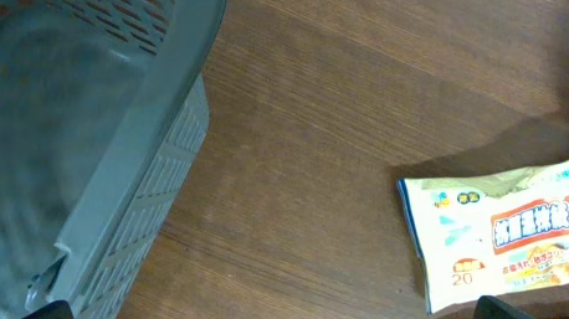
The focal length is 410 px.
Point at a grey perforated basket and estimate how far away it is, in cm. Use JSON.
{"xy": [45, 46], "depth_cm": 40.3}
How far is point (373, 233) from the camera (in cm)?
42.0
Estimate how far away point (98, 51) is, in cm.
40.3
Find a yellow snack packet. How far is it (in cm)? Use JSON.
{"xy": [533, 227], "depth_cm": 38.5}
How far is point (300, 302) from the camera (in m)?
0.417
